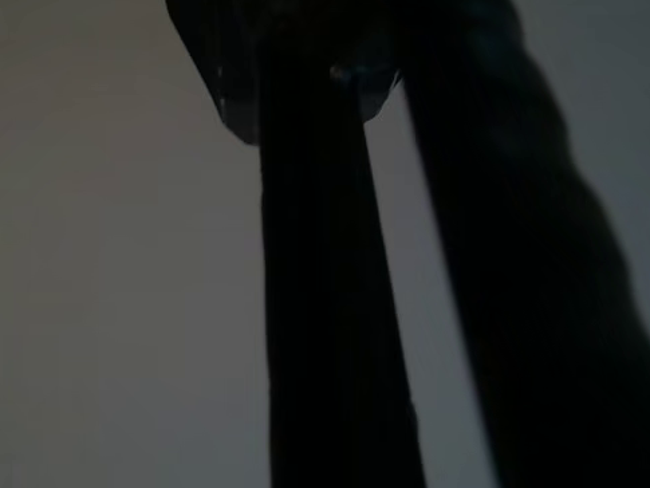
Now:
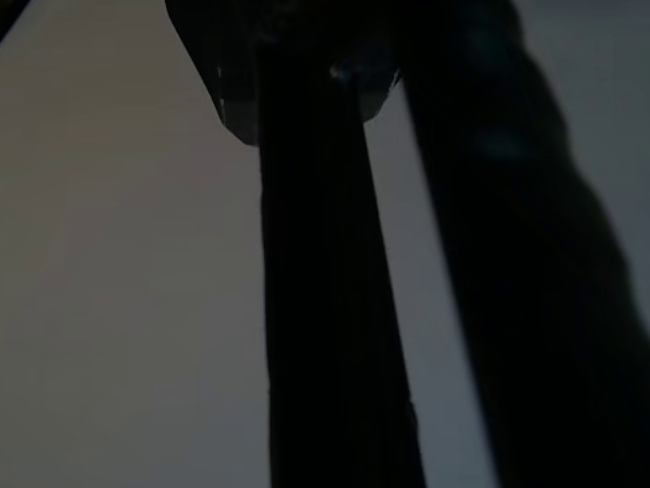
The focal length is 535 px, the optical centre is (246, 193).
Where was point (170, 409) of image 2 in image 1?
[71, 368]
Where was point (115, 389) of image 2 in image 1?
[19, 354]
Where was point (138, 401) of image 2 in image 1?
[41, 363]
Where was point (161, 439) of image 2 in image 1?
[63, 396]
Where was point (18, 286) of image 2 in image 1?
out of view
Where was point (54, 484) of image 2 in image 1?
out of view
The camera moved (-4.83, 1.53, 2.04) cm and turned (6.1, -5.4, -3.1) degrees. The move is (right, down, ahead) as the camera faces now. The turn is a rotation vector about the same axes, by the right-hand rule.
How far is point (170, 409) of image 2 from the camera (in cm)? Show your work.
In image 1: (71, 368)
Lens distortion: small
Corrected for the turn = (71, 368) rotated by (-6.1, 5.4, 3.1) degrees = (109, 419)
Parallax in x = 109 − 170 = -61 px
Pixels from centre = 109 − 246 = -137 px
Depth = (focal length × move right − pixels from centre × move ahead) / parallax = (535 × (-4.83) − (-137) × 2.04) / (-61) = (-2584.05 − (-279.48)) / (-61) = -2304.57 / (-61) = 37.8 cm
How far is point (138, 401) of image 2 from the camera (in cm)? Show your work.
In image 1: (41, 363)
Lens distortion: small
Corrected for the turn = (41, 363) rotated by (-6.1, 5.4, 3.1) degrees = (80, 411)
Parallax in x = 80 − 138 = -58 px
Pixels from centre = 80 − 246 = -166 px
Depth = (focal length × move right − pixels from centre × move ahead) / parallax = (535 × (-4.83) − (-166) × 2.04) / (-58) = (-2584.05 − (-338.64)) / (-58) = -2245.41 / (-58) = 38.7 cm
